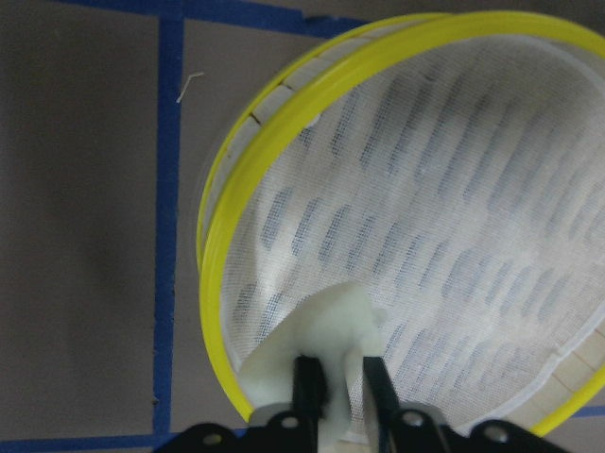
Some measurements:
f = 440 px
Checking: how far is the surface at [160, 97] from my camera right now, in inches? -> 7.5
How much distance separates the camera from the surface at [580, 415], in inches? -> 13.3
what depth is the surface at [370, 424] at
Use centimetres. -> 14.2
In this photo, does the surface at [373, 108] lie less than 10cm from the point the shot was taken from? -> nope
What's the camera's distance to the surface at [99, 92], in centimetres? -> 18.6
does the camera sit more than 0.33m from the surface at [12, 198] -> nope
